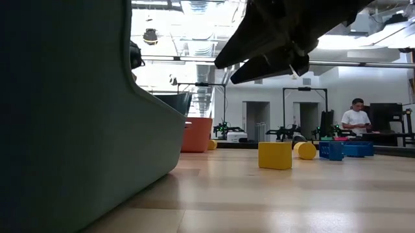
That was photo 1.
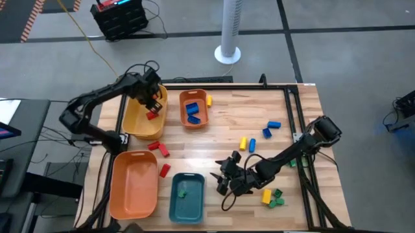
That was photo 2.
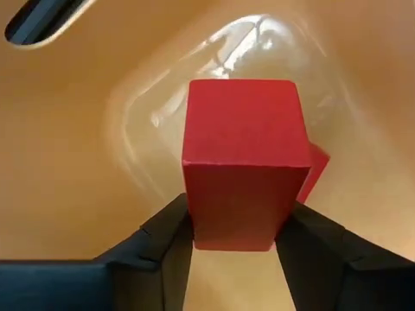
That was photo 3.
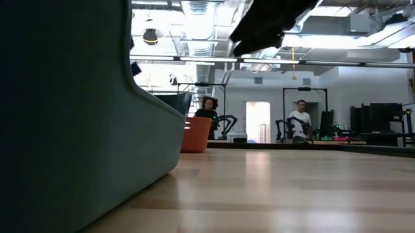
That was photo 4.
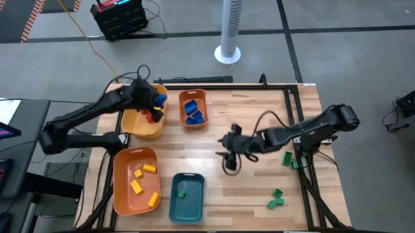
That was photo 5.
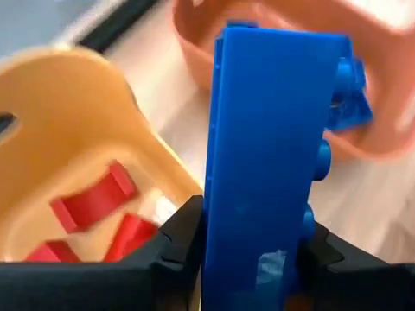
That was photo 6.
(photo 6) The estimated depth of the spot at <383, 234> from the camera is 26.0 centimeters.
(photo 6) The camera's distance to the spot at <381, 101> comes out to 26.5 centimeters.
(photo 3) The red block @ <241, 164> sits 6.5 centimeters from the camera.
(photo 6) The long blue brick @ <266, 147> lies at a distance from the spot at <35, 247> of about 24.7 centimeters.
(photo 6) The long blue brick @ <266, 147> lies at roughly 6.0 centimeters from the camera.
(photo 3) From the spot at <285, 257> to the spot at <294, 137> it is 4.3 centimeters.
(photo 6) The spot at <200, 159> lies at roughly 26.7 centimeters from the camera.
